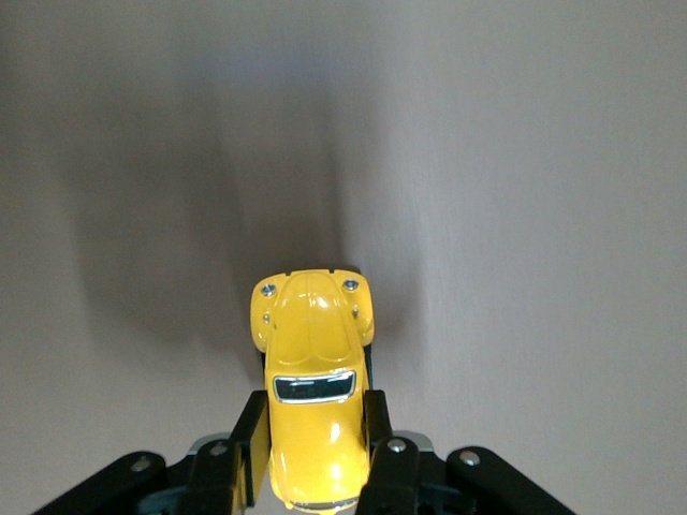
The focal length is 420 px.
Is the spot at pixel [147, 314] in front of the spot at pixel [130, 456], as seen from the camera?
no
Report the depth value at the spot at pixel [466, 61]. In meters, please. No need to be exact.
0.15 metres
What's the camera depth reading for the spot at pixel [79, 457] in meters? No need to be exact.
0.18 metres
